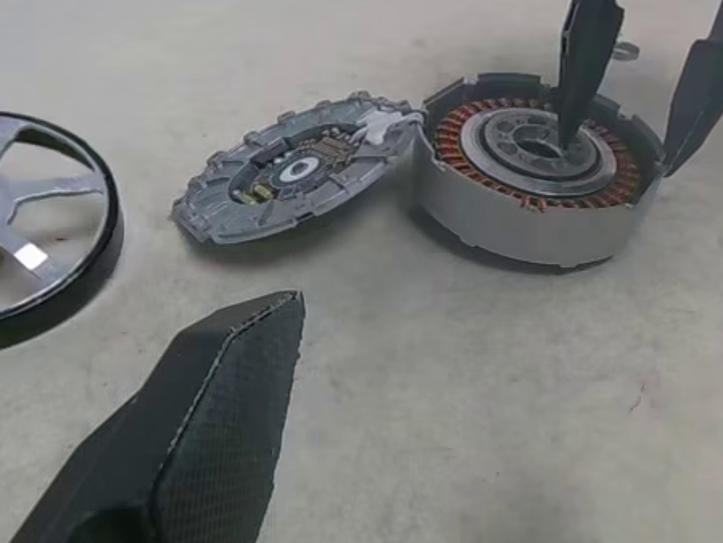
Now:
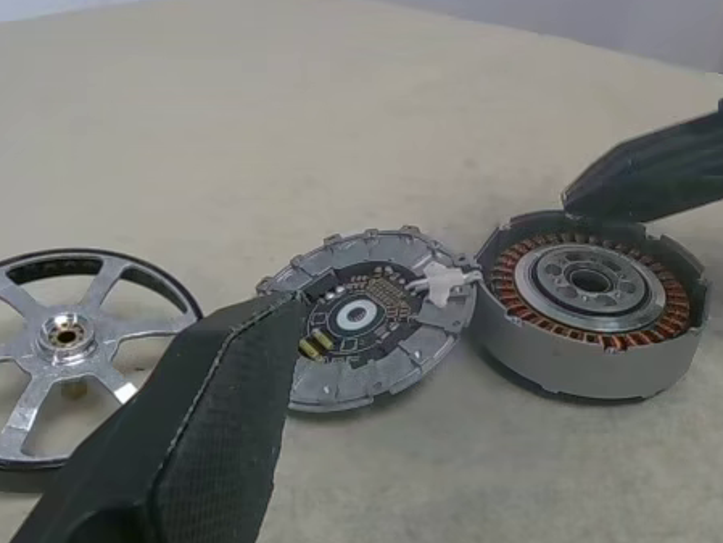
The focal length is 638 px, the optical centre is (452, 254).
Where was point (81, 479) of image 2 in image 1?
on the gripper
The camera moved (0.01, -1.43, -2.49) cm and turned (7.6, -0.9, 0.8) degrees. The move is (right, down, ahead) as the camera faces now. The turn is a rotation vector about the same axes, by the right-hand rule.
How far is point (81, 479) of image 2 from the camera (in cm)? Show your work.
Same point in image 1: it moves with the camera, so can't triangulate
Depth by eye ≈ 5.8 cm
